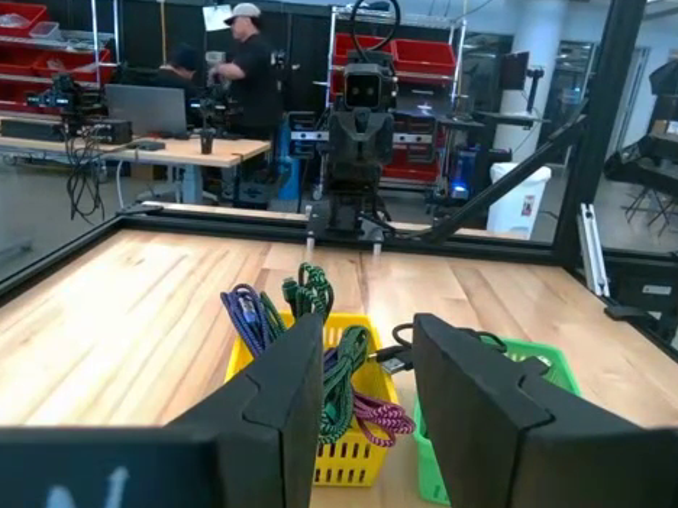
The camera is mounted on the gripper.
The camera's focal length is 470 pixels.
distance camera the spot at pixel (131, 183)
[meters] about 3.311 meters
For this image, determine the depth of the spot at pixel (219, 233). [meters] about 0.765 meters
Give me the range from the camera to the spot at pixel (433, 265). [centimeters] about 72.4 centimeters
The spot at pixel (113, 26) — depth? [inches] about 172.7 inches
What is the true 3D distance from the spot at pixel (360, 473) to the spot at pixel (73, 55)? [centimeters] about 522.8 centimeters
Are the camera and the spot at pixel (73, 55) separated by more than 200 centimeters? yes
